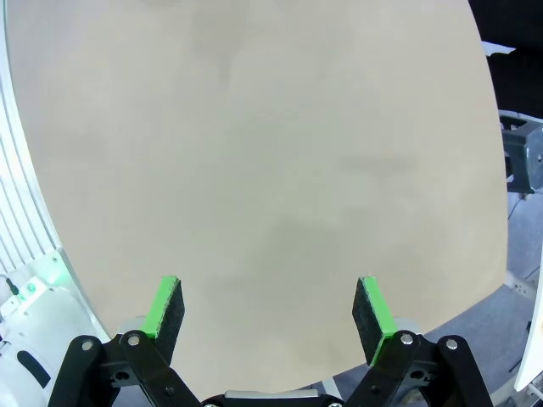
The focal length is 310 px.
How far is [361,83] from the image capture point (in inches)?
11.88

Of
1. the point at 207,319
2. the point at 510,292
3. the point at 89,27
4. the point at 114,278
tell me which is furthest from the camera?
the point at 510,292

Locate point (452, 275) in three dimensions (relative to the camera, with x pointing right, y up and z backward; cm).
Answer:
(25.9, -9.4, -38.1)

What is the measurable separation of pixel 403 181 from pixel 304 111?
14.3cm

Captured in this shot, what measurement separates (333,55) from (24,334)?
536 mm

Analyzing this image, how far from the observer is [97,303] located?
1.031 ft

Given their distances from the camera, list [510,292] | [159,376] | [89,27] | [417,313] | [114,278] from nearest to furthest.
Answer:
1. [159,376]
2. [89,27]
3. [114,278]
4. [417,313]
5. [510,292]

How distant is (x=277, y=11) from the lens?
271 mm

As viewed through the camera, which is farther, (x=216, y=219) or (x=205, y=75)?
(x=216, y=219)

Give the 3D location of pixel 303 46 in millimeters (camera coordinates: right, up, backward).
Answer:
(32, 168, -284)

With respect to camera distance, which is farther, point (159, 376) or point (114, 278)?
point (114, 278)

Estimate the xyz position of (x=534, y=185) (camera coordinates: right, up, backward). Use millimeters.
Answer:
(1068, 100, -914)

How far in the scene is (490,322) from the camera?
5.208ft

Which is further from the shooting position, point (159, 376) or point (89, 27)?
point (89, 27)

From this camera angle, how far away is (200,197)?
305 millimetres

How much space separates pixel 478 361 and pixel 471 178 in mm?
2146

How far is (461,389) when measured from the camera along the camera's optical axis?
65 millimetres

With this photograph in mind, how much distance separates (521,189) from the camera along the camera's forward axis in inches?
37.80

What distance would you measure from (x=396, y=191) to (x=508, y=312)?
6.917ft

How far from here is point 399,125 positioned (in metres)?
0.319

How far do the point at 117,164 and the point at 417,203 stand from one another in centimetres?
34.3

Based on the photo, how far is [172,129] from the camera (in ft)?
0.935

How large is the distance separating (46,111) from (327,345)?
17.43 inches
